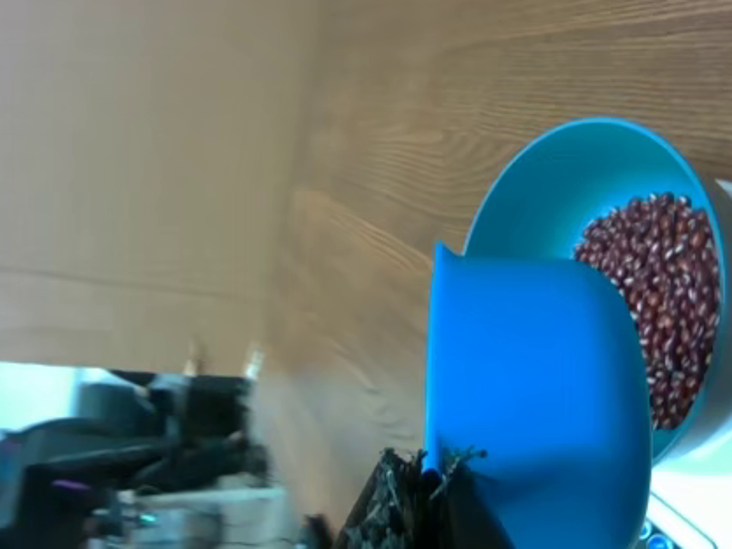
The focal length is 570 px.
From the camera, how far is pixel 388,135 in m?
0.687 meters
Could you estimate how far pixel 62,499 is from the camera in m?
0.299 meters
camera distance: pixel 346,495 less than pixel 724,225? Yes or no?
No
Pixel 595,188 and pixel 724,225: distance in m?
0.114 meters
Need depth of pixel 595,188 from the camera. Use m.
0.294 meters
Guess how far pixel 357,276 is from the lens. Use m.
0.715 meters
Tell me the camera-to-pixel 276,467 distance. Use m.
0.898 meters
